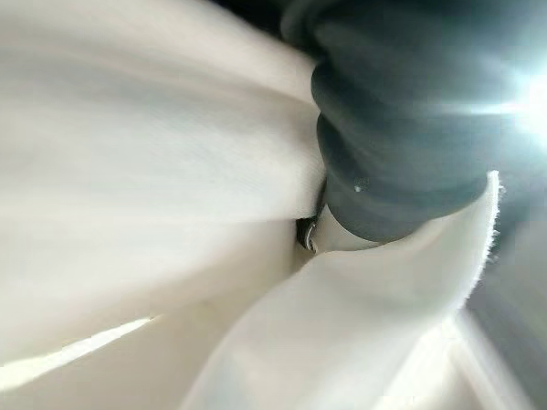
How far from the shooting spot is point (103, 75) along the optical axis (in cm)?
6.4

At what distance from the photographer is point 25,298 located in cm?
7.7

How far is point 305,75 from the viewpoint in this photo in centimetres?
6.8

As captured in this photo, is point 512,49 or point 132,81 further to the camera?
point 132,81

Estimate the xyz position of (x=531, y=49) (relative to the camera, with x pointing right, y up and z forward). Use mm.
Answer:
(38, 23, 43)

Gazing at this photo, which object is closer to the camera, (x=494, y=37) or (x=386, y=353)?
(x=494, y=37)

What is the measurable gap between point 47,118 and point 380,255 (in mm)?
82

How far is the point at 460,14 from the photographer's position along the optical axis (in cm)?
4.1

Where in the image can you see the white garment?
[139, 196]

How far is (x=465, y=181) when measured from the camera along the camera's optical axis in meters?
0.07

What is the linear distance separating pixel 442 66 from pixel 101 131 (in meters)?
0.07

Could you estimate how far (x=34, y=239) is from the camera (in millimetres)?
73

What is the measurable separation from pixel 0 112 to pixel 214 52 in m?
0.04

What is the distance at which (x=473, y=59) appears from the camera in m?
0.05

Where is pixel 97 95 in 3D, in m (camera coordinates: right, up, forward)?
(-0.038, 0.023, 0.064)

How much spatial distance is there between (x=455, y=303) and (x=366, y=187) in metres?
0.03

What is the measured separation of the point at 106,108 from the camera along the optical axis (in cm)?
6.5

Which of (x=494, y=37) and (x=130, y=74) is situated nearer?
(x=494, y=37)
